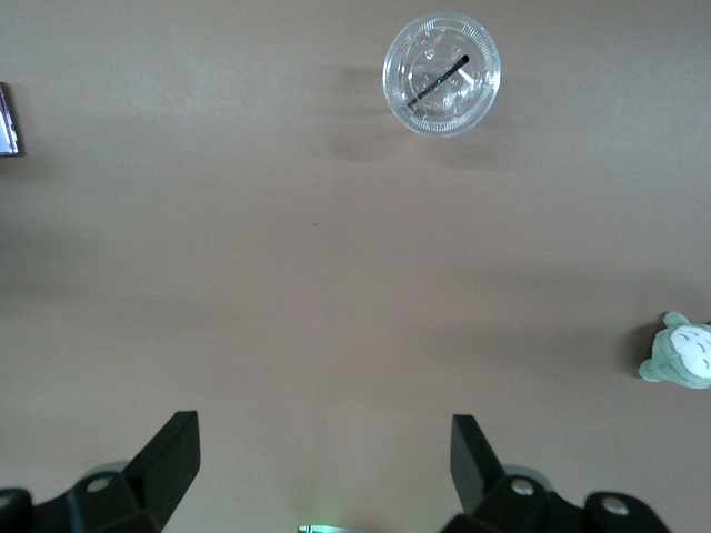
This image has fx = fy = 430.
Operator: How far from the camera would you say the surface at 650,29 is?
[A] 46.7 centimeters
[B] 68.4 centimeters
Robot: A
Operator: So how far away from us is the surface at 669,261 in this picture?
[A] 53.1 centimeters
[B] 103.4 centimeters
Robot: A
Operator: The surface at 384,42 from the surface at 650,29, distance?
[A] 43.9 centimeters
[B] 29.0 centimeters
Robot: B
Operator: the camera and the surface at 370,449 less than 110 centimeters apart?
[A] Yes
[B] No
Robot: A
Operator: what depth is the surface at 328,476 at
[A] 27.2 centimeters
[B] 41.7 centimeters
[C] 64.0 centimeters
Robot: C
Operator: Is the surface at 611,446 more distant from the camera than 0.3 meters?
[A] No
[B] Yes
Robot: B
